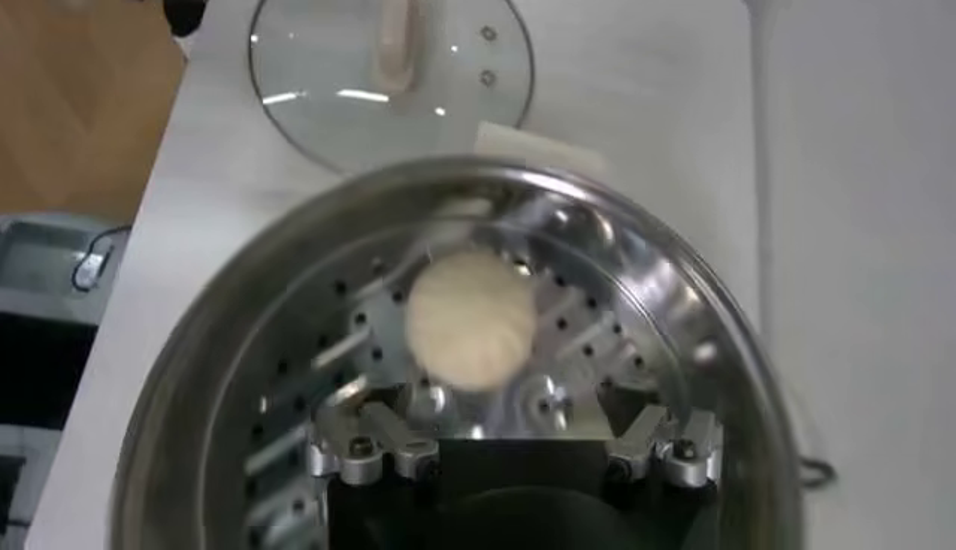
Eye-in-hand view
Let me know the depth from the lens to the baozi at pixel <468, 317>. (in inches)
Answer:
Roughly 10.0 inches
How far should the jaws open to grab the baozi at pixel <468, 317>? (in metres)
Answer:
Roughly 0.074 metres
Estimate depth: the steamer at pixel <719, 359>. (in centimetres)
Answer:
Roughly 25.0 centimetres
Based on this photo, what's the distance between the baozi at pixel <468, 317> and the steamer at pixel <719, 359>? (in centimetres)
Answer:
Roughly 13.1 centimetres
